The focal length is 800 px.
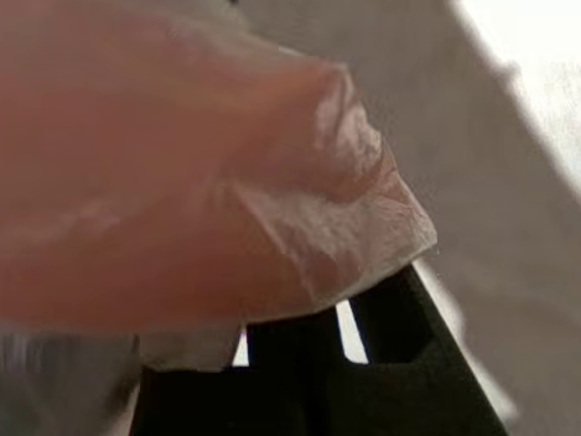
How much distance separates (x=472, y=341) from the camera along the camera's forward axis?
1.630 feet

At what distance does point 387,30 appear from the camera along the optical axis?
0.37 meters

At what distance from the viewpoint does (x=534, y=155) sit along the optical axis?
0.43m

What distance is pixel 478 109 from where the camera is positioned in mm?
404

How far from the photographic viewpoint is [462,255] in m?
0.46

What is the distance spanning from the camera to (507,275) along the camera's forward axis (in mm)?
473
